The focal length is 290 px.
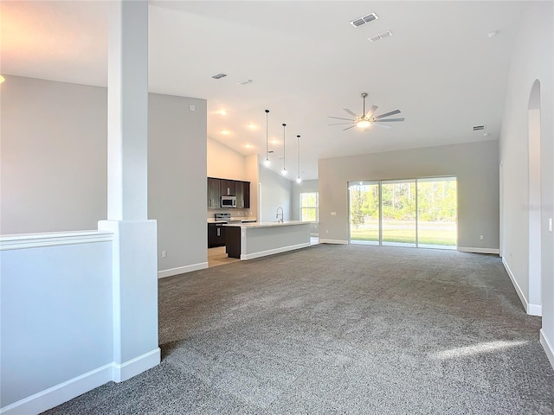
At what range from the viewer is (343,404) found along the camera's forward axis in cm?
186

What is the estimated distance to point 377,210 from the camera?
386 inches

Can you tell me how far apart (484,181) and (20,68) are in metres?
10.2

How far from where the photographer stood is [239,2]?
3152 millimetres

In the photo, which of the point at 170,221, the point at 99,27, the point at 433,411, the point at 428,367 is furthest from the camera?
the point at 170,221

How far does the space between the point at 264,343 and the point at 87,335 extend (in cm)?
142

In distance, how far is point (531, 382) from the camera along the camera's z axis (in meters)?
2.08

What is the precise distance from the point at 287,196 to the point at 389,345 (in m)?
11.3

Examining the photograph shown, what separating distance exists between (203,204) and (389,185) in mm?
6387

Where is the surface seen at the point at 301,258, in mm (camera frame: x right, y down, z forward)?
(613, 1280, 7266)

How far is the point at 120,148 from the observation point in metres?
2.25

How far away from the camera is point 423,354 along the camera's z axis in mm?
2494

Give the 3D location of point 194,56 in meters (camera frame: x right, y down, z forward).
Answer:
(-1.20, -2.20, 4.25)

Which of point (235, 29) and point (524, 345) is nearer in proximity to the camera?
point (524, 345)

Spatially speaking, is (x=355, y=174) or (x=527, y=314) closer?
(x=527, y=314)

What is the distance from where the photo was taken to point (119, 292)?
2.18 m

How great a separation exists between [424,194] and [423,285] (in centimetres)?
512

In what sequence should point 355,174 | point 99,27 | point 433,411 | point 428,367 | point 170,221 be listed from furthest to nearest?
point 355,174
point 170,221
point 99,27
point 428,367
point 433,411

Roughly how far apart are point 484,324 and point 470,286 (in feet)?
5.71

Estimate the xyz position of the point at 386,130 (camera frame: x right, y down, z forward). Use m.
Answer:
(3.00, -2.10, 8.02)

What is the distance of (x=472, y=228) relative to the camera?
27.1ft

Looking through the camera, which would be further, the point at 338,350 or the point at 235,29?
the point at 235,29

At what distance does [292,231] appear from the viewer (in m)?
8.91
